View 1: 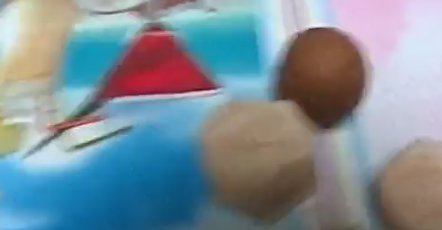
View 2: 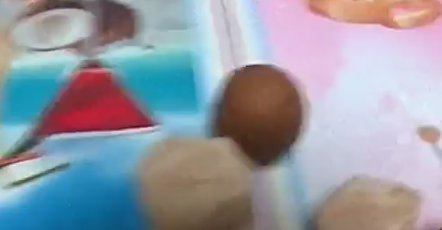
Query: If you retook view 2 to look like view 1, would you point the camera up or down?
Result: down
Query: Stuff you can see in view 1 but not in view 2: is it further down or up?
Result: down
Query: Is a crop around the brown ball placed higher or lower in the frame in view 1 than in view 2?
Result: higher
